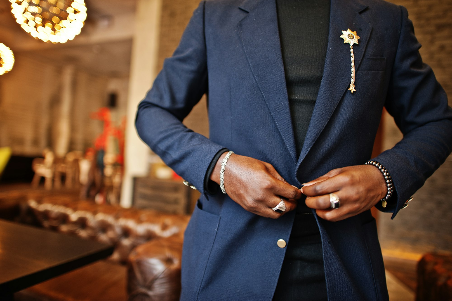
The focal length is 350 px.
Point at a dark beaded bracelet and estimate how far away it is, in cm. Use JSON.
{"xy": [386, 179], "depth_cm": 55.7}
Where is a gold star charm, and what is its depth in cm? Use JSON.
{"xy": [351, 41], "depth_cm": 61.0}
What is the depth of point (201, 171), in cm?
56.4
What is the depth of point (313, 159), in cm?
57.8
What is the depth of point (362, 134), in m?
0.610
